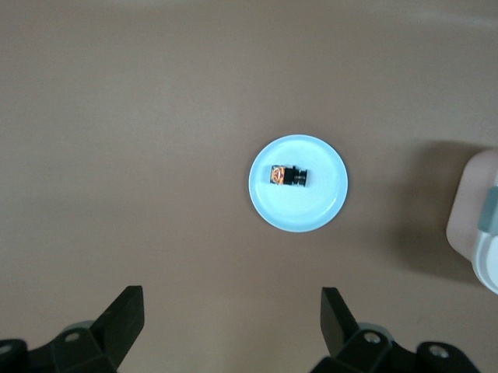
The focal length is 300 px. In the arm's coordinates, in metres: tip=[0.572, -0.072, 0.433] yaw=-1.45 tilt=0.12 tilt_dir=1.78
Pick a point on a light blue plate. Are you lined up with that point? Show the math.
Light blue plate: pixel (291, 207)
Spot straight below the gripper: (272, 199)
Offset right in the image ~ 0.037 m
Offset up in the image ~ -0.017 m
Image right, in the arm's axes = (cos(yaw), sin(yaw)) = (cos(-1.45), sin(-1.45)) = (0.121, -0.993)
Image up, in the arm's axes = (-sin(yaw), cos(yaw)) = (0.993, 0.121)
Move = offset right * image right + offset up * image up = 0.037 * (0.121, -0.993) + (-0.017) * (0.993, 0.121) = (-0.012, -0.039) m
New position = tip + move = (0.572, -0.072) + (-0.012, -0.039) = (0.560, -0.111) m
Length of the move = sqrt((-0.012)**2 + (-0.039)**2) = 0.041 m
Lined up (within 0.02 m)? 0.041 >= 0.02, so no
